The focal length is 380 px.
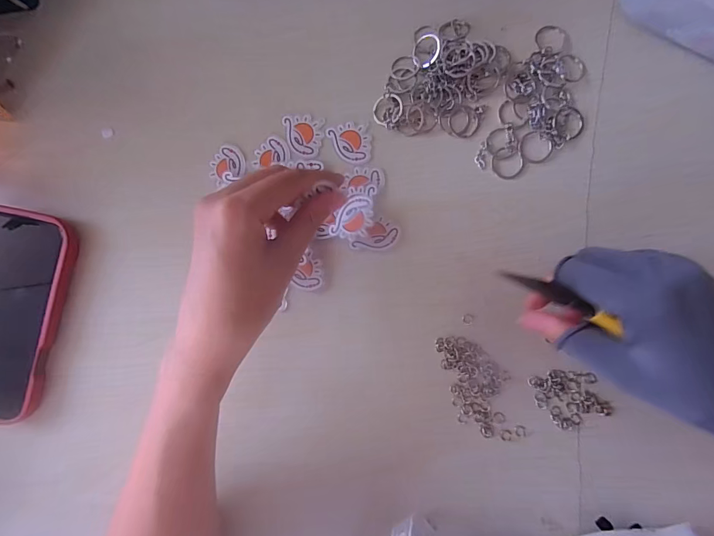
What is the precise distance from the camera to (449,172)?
0.295 metres

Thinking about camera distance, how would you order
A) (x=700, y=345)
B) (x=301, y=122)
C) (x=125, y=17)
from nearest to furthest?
(x=700, y=345) < (x=301, y=122) < (x=125, y=17)

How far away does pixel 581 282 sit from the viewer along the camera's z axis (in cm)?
21.7

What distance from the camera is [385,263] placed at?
11.56 inches

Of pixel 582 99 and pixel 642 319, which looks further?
pixel 582 99

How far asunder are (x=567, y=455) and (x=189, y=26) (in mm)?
480

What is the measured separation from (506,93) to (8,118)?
412mm

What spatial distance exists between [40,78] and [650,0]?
1.566 ft

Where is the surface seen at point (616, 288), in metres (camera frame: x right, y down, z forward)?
(0.138, 0.011, 0.204)

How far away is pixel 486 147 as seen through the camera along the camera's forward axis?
0.296 metres

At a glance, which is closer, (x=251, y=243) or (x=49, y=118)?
(x=251, y=243)

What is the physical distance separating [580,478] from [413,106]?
0.298m

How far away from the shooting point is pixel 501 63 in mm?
296

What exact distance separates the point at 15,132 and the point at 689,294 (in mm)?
490

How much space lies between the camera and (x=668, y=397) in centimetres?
19.6

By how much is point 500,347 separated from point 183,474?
223 mm

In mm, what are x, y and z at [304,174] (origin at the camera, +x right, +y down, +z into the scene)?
(-30, -53, 219)

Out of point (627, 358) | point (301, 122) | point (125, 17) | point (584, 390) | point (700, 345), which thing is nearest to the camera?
point (700, 345)

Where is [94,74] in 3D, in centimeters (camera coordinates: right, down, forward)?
(-23.3, -17.2, 34.0)

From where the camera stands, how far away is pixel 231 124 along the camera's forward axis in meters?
0.320

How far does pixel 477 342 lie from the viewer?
28.6cm

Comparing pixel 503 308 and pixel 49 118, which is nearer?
pixel 503 308

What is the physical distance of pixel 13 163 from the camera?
1.061ft
